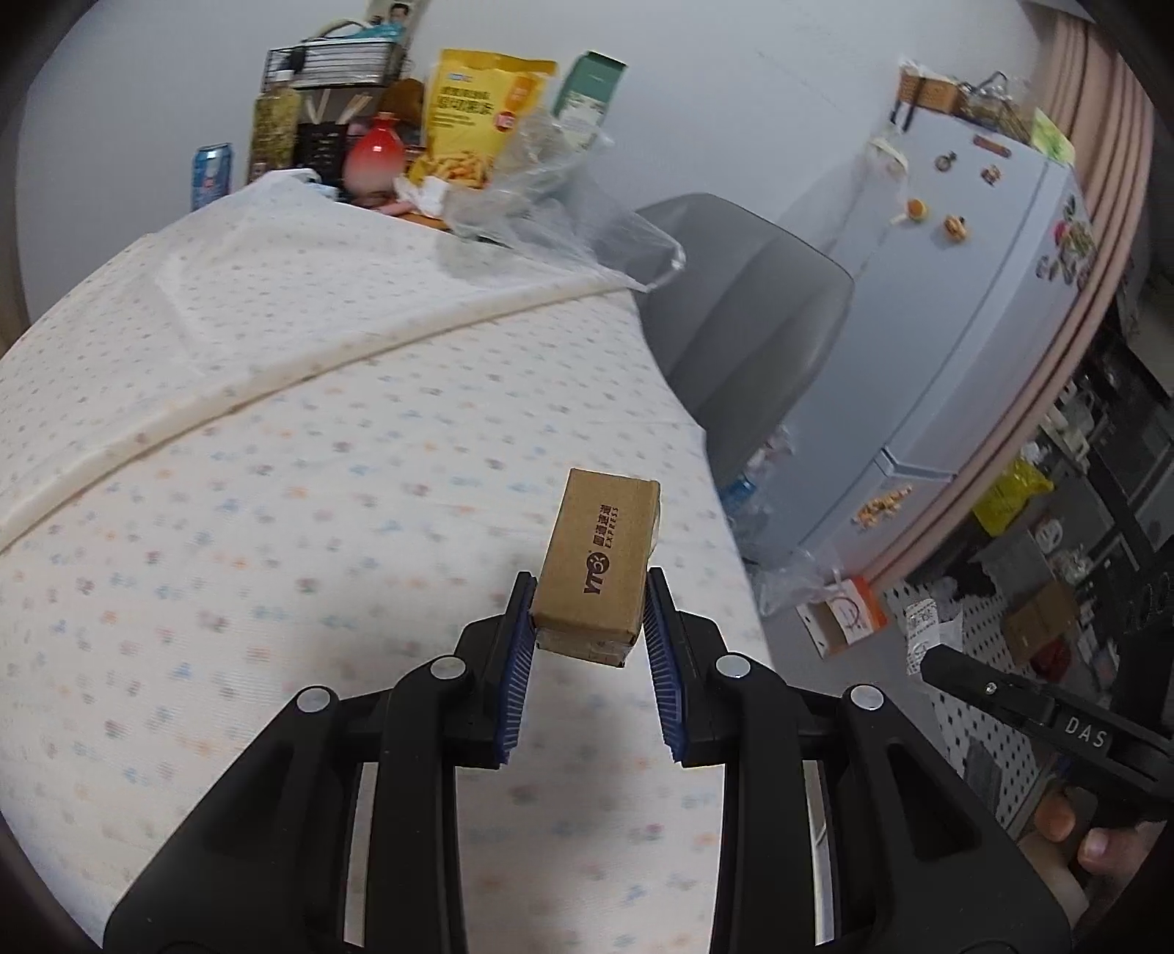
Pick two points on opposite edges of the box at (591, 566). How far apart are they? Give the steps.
Physical size ≈ 2.5 cm
Opposite edges: (545, 559), (645, 575)
Apparent size = √((645 - 545)² + (575 - 559)²) = 101 px
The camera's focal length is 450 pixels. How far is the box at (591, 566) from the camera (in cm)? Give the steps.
Depth = focal length × physical size / apparent size = 450 × 2.5 / 101 = 11.1 cm
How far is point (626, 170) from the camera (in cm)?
83.7
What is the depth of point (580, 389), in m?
0.34
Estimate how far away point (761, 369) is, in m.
0.62
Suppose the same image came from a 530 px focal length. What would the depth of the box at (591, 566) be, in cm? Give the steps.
Depth = focal length × physical size / apparent size = 530 × 2.5 / 101 = 13.1 cm
